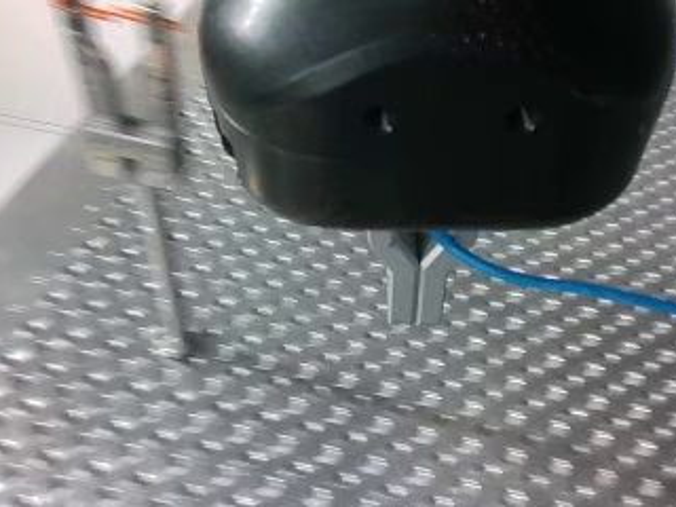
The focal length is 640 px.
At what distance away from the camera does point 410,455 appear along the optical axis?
0.920ft

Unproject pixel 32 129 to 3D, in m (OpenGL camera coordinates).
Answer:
(-0.746, 0.302, -1.620)

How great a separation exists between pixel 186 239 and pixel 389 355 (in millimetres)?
136

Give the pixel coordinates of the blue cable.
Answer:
(596, 290)

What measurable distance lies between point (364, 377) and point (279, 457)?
0.188ft

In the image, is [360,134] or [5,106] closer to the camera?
[360,134]

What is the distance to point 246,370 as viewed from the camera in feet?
1.009

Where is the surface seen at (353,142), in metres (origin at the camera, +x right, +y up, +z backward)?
(0.002, 0.015, -0.088)

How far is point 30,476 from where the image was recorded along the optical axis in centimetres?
26.3

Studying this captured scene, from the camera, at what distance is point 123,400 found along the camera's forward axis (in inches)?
11.47

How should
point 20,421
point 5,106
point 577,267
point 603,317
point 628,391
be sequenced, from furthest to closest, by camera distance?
point 5,106
point 577,267
point 603,317
point 628,391
point 20,421

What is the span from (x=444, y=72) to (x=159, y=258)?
0.703 feet

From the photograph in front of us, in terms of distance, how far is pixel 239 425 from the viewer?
0.938ft

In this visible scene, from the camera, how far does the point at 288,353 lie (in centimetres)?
31.9

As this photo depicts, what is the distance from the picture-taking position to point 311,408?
0.295m

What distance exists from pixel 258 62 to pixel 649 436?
286 mm

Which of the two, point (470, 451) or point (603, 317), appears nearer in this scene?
point (470, 451)

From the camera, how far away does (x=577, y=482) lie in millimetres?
276
